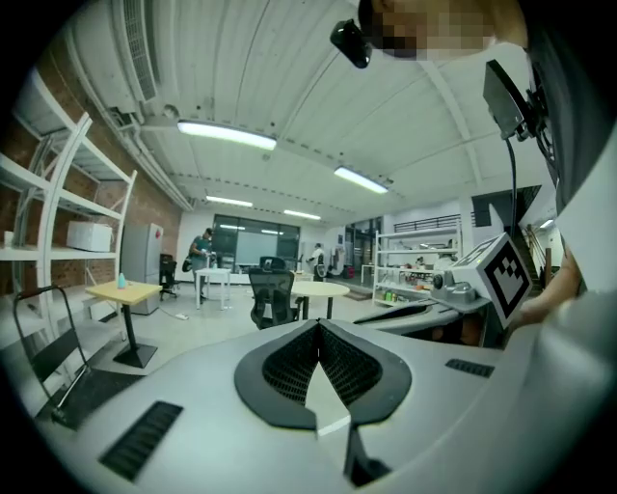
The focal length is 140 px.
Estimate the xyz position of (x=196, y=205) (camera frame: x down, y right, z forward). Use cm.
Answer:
(-148.7, -423.2, 435.9)

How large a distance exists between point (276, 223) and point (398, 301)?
4868mm

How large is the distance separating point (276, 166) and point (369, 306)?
12.898 feet

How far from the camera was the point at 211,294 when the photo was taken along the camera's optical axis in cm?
341.9

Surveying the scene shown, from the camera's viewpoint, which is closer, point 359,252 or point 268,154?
point 268,154

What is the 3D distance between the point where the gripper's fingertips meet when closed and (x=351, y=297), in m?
4.494

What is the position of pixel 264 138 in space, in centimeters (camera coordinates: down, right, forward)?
(-130.8, -58.4, 147.3)

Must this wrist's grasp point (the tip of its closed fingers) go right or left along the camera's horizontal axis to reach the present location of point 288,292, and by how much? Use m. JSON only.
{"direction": "left", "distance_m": 0.270}

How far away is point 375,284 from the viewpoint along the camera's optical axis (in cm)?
363.0

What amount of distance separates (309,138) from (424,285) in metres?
3.536

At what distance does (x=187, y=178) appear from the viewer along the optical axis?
2.748m

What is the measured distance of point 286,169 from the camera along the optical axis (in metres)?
2.768

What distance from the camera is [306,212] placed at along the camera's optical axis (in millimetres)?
4588

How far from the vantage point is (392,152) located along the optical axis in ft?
6.561

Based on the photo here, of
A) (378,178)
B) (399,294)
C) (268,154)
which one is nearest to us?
(268,154)

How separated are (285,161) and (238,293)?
3717 mm

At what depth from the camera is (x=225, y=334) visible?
68.31 inches

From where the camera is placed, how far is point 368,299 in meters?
4.139

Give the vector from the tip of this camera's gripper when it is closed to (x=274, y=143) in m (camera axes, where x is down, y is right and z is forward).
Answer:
(-1.347, -0.492, 1.455)

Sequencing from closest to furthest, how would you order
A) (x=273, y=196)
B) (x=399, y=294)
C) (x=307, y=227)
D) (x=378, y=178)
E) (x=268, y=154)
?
1. (x=268, y=154)
2. (x=378, y=178)
3. (x=399, y=294)
4. (x=273, y=196)
5. (x=307, y=227)

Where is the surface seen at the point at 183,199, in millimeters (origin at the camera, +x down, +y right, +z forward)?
(-1327, -3590, 3162)

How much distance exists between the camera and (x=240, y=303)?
313.8cm

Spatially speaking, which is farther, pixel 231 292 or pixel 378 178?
pixel 231 292

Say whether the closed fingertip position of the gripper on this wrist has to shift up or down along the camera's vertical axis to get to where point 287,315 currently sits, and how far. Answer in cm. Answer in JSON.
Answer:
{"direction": "down", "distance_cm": 70.2}

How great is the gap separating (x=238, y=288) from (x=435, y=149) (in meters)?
6.092

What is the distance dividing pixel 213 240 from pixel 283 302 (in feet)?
15.140

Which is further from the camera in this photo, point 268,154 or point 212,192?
point 212,192
